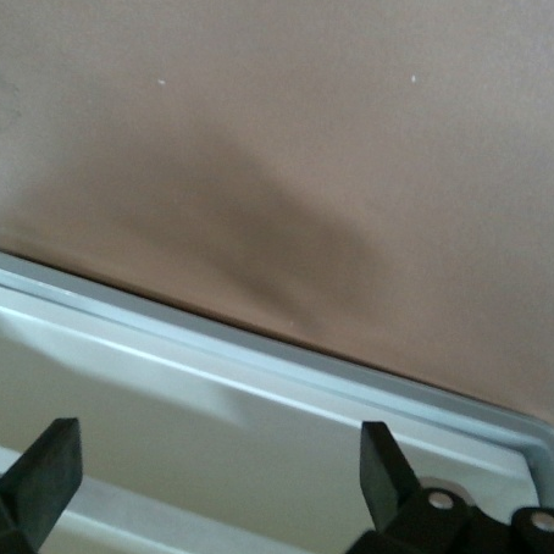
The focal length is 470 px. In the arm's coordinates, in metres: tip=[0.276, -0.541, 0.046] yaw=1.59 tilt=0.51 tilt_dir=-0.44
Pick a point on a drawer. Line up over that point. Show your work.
Drawer: at (225, 386)
Where the gripper would land: (221, 447)
Offset right in the picture: about -0.008 m
Offset up in the picture: about -0.001 m
Picture right, in the arm's axes = (cos(yaw), sin(yaw)) = (cos(1.59), sin(1.59)) = (-0.019, 1.000)
Picture up, in the arm's axes = (-sin(yaw), cos(yaw)) = (-1.000, -0.019)
Move = offset right * picture right + offset up * picture up = -0.008 * (-0.019, 1.000) + (-0.001) * (-1.000, -0.019) = (0.001, -0.008) m
New position = tip + move = (0.276, -0.541) + (0.001, -0.008) = (0.277, -0.549) m
Length of the move = sqrt(0.001^2 + (-0.008)^2) = 0.008 m
Lined up to begin with (within 0.02 m)? 0.008 < 0.02, so yes
